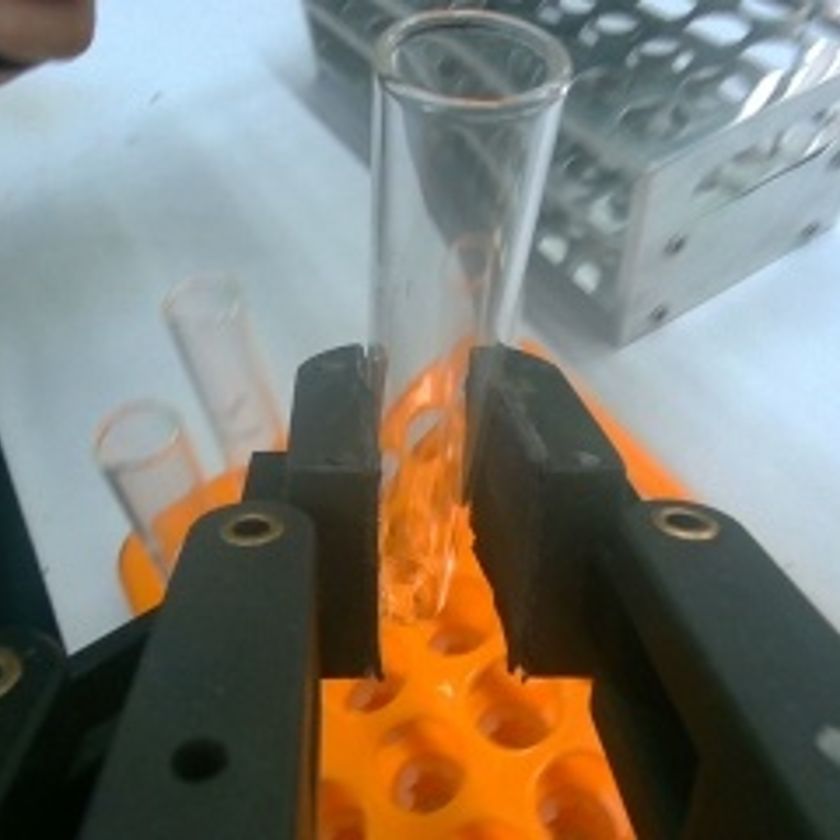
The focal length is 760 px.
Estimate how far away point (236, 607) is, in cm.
6.3
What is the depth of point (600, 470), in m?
0.077
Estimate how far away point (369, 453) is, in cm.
8.0
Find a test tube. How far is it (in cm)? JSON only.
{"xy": [204, 309], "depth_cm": 13.9}
